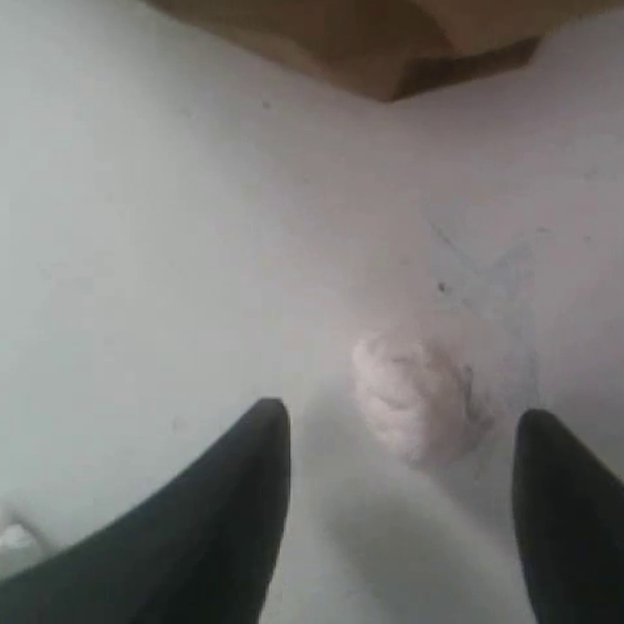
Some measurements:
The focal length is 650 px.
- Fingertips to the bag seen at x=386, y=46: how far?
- approx. 7 cm
